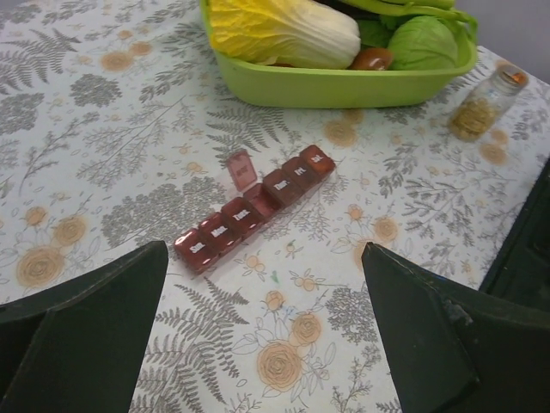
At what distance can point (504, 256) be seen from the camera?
38.5cm

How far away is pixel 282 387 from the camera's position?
0.947 feet

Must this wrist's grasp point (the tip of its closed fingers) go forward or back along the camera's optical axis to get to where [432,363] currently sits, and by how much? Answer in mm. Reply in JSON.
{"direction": "back", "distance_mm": 61}

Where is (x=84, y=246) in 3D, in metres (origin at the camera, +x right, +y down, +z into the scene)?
(-0.178, 0.036, 0.324)

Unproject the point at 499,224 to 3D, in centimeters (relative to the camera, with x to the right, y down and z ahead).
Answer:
(28.1, 1.8, 40.5)

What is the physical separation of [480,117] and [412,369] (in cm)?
44.1

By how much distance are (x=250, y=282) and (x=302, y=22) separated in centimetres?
28.3

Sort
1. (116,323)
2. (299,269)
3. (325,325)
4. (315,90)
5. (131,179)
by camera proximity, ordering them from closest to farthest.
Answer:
(116,323) < (325,325) < (299,269) < (131,179) < (315,90)

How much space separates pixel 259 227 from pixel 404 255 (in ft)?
0.534

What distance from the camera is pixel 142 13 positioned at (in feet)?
1.656

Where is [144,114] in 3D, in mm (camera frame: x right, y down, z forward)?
(-151, -116, 412)

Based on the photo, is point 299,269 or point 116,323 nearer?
point 116,323

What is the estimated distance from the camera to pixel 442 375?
0.273 ft

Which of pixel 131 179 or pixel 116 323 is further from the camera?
pixel 131 179

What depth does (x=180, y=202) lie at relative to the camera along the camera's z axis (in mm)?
361

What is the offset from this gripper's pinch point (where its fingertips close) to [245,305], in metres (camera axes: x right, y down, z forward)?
(-0.020, 0.073, 0.168)

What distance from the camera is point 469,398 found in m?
0.073

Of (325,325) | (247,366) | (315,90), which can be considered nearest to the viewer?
(247,366)

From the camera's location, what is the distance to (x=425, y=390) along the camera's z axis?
9.2 cm

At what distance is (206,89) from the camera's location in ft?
1.463

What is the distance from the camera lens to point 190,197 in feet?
1.198

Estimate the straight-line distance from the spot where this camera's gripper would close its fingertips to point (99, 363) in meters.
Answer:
0.077

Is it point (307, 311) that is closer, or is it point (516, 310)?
point (516, 310)

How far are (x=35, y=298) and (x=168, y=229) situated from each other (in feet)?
0.854

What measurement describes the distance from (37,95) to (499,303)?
49.2cm

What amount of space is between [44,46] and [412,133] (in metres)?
0.511

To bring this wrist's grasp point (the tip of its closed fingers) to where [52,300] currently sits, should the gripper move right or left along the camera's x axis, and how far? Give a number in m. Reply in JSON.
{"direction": "left", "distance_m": 0.053}
